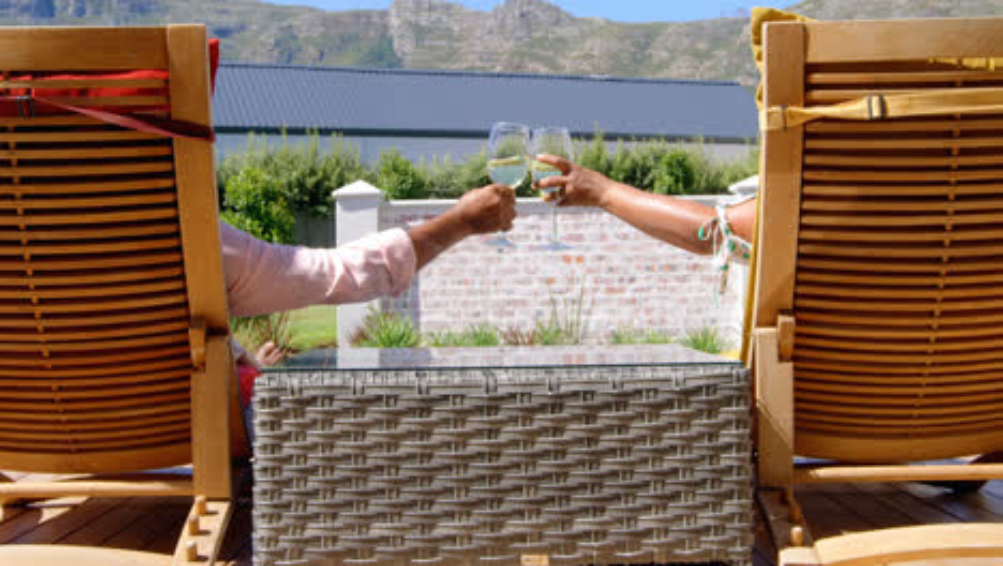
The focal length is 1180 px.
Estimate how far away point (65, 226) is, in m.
1.621
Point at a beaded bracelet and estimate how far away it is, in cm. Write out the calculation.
Position in the image: (723, 245)
Edge pixels: (716, 206), (727, 288)
Size in the image = √((727 − 716)² + (288 − 206)²) = 83 px
True size ≈ 13.3 cm
Distance = focal length × true size / size in the image = 1180 × 13.3 / 83 = 189.1 cm
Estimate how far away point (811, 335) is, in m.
1.712
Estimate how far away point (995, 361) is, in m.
1.748
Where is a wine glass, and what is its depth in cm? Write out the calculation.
Position in the image: (509, 161)
Edge pixels: (500, 245), (511, 123)
Size in the image = √((511 − 500)² + (245 − 123)²) = 122 px
True size ≈ 20.8 cm
Distance = focal length × true size / size in the image = 1180 × 20.8 / 122 = 201.2 cm
